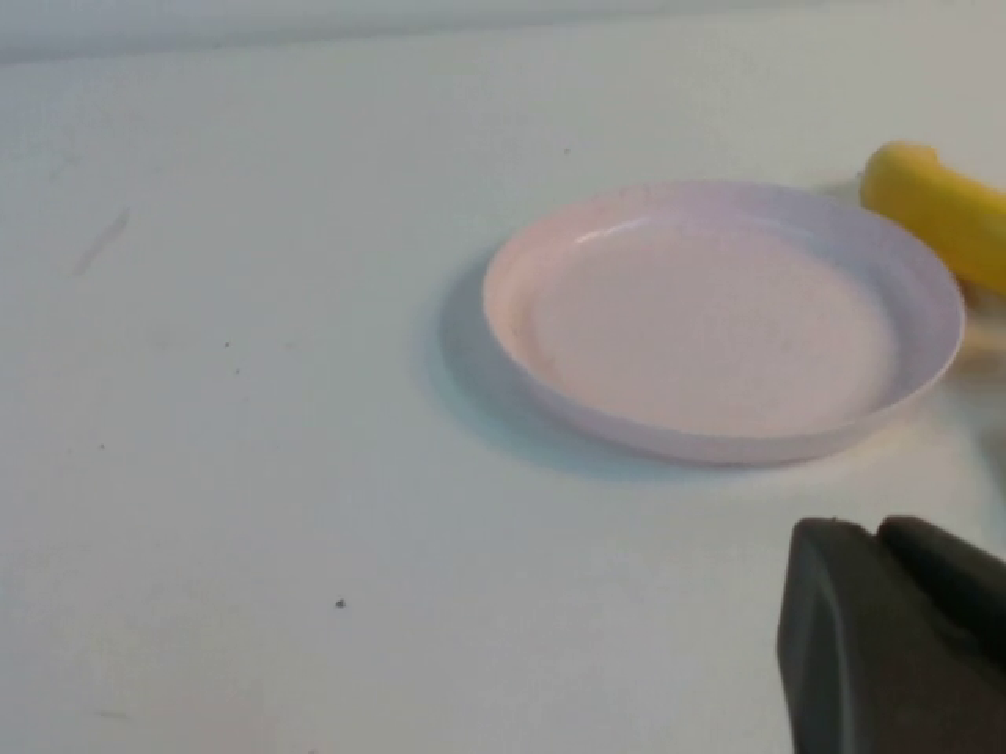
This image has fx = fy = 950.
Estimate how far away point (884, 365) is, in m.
0.369
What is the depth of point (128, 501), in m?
0.330
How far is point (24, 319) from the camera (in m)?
0.417
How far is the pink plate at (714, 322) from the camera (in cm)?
36.2
